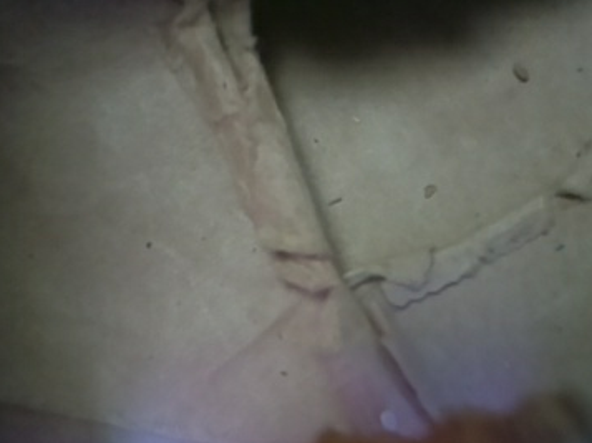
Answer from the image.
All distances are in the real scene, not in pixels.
[INFO] Euclidean distance the point at (106, 191) to the point at (506, 238): 1.9 inches
[INFO] estimated 3D distance, the point at (55, 314) to the point at (272, 425): 1.1 inches
[INFO] camera-to-point at (106, 191) distance: 2.5 inches
[INFO] the point at (120, 435) depth from viewpoint: 2.4 inches
[INFO] range to the point at (506, 238): 2.6 inches
[INFO] estimated depth of the point at (272, 425): 2.4 inches
[INFO] range to the point at (423, 251): 2.6 inches
